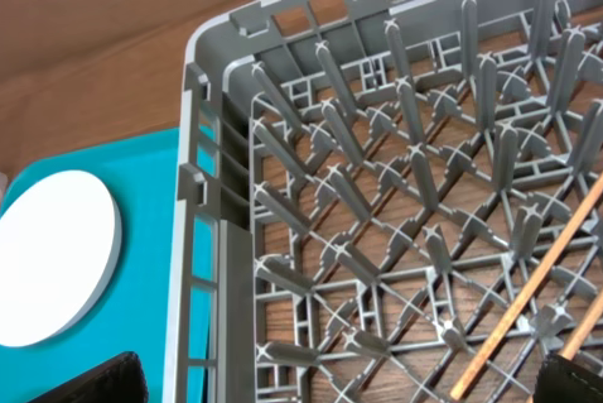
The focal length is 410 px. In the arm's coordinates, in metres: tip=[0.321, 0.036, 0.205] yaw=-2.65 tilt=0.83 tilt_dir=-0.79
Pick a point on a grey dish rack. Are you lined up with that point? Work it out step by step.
Grey dish rack: pixel (396, 61)
Going straight down, the gripper lands at: (428, 378)
Gap right in the image: about -0.004 m
Gap up in the image: about 0.236 m
Image right, in the arm's axes = (cos(yaw), sin(yaw)) = (cos(-2.65), sin(-2.65)) = (-0.882, -0.472)
Image up, in the arm's axes = (-sin(yaw), cos(yaw)) = (0.472, -0.882)
Move = gap right * image right + gap up * image up = -0.004 * (-0.882, -0.472) + 0.236 * (0.472, -0.882) = (0.115, -0.206) m
New position = tip + move = (0.321, 0.036) + (0.115, -0.206) = (0.436, -0.170) m
Length of the move = sqrt(0.115^2 + (-0.206)^2) = 0.236 m
Lined up (within 0.02 m)? 0.236 >= 0.02, so no
